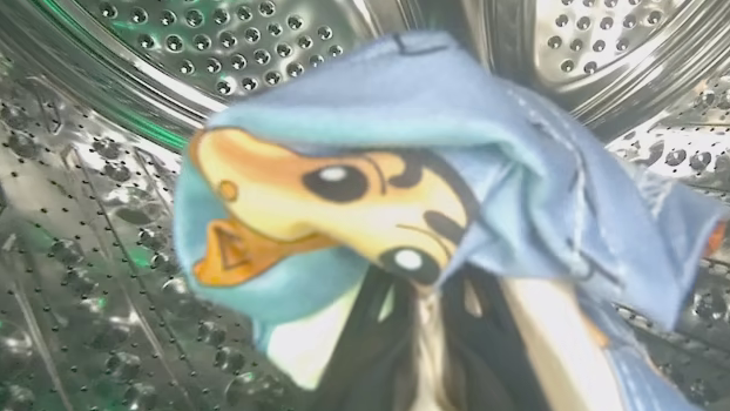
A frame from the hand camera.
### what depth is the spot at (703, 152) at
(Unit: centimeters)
30.2 centimeters

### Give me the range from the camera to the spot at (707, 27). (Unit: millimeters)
299 millimeters

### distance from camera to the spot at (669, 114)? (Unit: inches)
12.7 inches

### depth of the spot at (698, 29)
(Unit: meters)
0.301 meters

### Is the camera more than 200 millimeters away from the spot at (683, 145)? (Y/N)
Y

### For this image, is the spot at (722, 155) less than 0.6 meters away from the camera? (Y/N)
Y

